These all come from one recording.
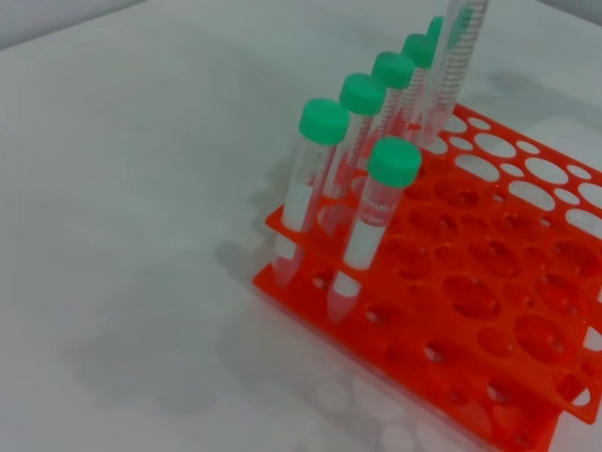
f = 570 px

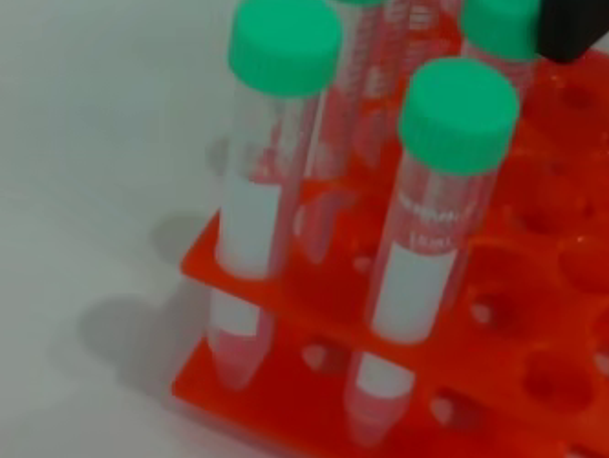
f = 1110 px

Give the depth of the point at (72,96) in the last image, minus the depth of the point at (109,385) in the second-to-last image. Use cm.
10.1
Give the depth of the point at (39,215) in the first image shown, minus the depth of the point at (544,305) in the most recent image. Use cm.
7.1
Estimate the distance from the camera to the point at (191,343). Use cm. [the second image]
30.3
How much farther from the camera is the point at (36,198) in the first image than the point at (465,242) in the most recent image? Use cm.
10.7
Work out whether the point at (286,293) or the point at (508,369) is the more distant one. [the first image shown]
point at (286,293)
